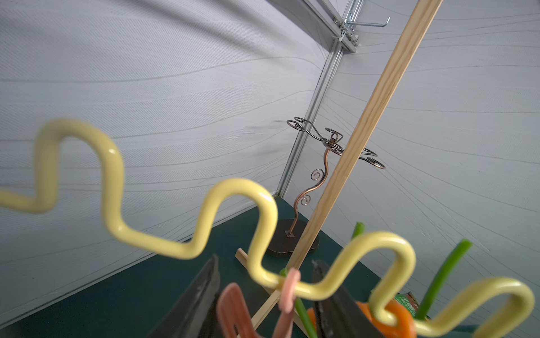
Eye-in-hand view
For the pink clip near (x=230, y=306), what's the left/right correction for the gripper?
left: 1.5 cm
